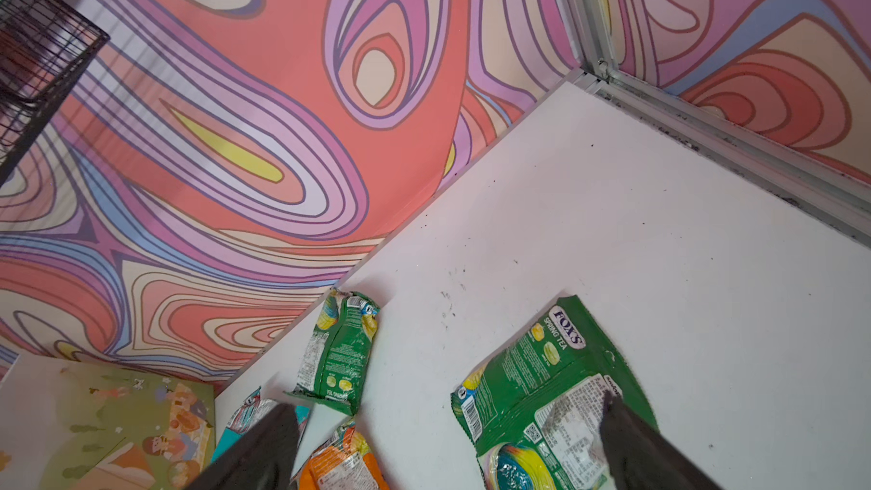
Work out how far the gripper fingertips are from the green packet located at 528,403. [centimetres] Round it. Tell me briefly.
It's 21 cm.
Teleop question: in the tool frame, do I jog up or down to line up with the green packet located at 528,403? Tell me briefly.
You'd move down.
